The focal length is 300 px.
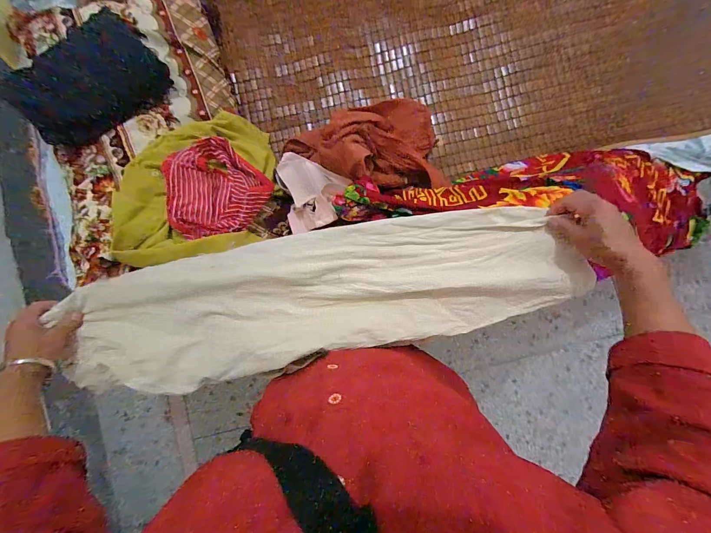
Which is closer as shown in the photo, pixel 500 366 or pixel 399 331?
pixel 399 331

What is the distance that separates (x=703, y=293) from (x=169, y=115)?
180.0cm

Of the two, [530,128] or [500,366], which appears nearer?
[530,128]

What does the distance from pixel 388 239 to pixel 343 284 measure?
96 mm

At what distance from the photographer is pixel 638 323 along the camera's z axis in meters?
0.342

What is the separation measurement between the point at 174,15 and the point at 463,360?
1.354m

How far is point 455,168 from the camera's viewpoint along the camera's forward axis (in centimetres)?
78.6

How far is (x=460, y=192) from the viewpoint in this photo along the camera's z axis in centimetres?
61.1

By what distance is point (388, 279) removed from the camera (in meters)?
0.448

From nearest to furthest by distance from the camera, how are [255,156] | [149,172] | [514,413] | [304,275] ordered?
[304,275] < [149,172] < [255,156] < [514,413]

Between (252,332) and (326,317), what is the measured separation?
11.9 centimetres

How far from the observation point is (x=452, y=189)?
0.629 m

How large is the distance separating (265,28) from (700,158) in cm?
120.2

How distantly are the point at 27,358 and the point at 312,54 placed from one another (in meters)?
0.867

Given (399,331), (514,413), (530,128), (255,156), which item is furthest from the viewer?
(514,413)

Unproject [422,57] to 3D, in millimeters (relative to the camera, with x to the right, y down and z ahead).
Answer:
(179, -561, 809)

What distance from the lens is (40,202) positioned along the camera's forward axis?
0.705 metres

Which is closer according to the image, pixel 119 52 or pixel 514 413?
pixel 119 52

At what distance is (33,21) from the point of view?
0.642 m

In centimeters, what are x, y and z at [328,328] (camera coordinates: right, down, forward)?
(-3.9, 9.0, 43.8)

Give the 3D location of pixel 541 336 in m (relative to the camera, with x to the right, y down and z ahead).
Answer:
(0.702, 0.262, 1.138)

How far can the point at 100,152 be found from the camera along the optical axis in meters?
0.625

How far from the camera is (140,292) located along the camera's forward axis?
1.605 ft
